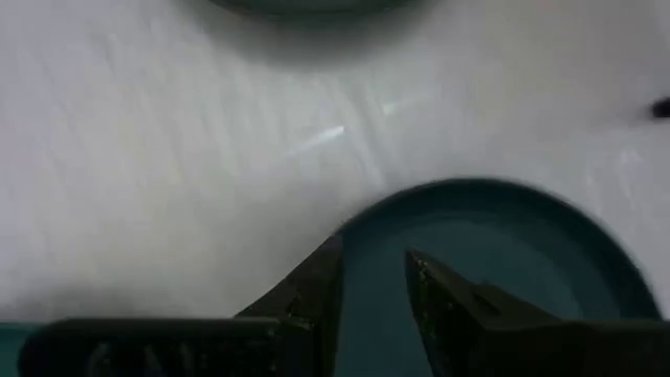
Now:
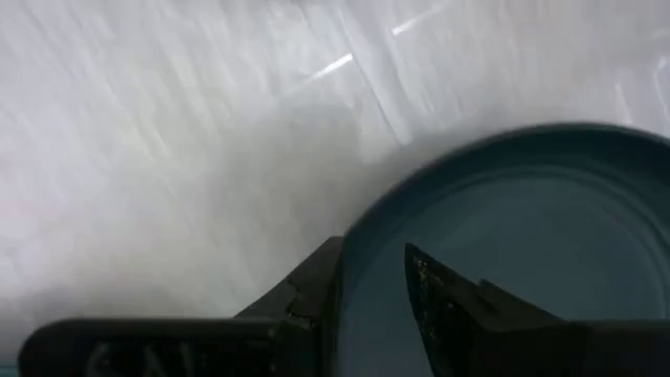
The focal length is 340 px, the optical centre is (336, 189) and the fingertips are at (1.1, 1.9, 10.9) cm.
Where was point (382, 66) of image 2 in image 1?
[368, 135]
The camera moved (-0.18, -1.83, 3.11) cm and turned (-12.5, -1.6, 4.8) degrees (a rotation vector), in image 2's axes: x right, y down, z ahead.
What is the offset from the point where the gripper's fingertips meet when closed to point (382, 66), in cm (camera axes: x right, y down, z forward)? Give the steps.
Match in image 1: (368, 135)
Lens distortion: small
With the camera's turn undone = (368, 135) rotated by (12.5, 1.6, -4.8) degrees = (372, 52)
Shift in y = 52 - 66 = -14 px
Pixels from centre = 52 - 189 = -137 px
Depth = (focal length * move down - pixels from centre * move ahead) / shift = (340 * (-1.83) - (-137) * 3.11) / (-14) = (-622.2 - (-426.07)) / (-14) = -196.13 / (-14) = 14.0 cm
Right of the camera = (x - centre x) * depth / focal length = (382 - 336) * 14.0 / 340 = 1.9 cm
Down from the camera = (y - centre y) * depth / focal length = (66 - 189) * 14.0 / 340 = -5.1 cm
From the fingertips = (right, down, depth) - fingertips = (1.9, -5.1, 14.0) - (1.1, 1.9, 10.9) = (0.8, -7.0, 3.1) cm
Would closing now pinch that exact spot? no
